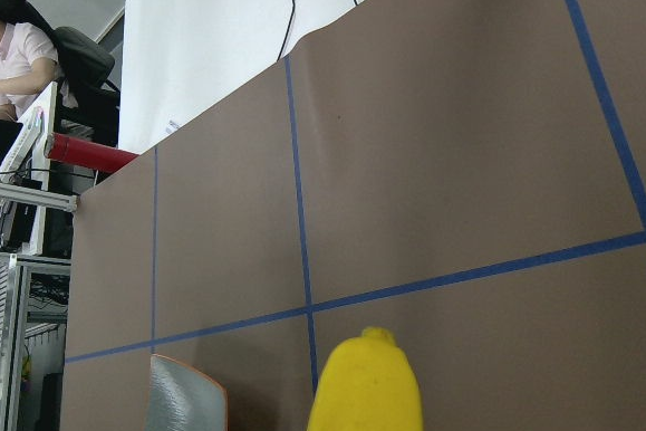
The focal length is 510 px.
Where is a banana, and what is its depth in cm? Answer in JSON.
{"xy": [366, 414], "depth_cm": 14.6}
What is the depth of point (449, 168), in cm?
57.7
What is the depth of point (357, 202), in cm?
66.3
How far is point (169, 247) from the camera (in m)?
0.972
